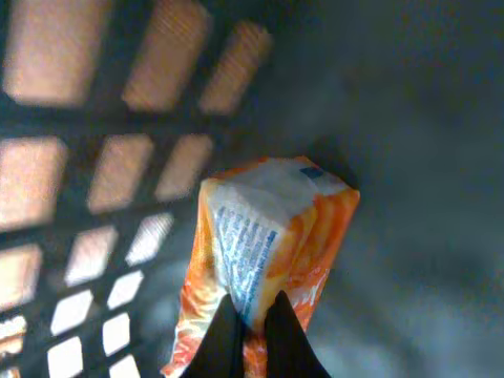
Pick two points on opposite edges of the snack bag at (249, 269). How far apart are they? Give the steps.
Real span ≈ 3.8 cm
Endpoints: (191, 257), (322, 285)
Span in pixels = √((322 − 191)² + (285 − 257)²) = 134 px
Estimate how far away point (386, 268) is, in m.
0.105
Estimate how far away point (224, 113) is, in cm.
10.4
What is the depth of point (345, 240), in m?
0.109
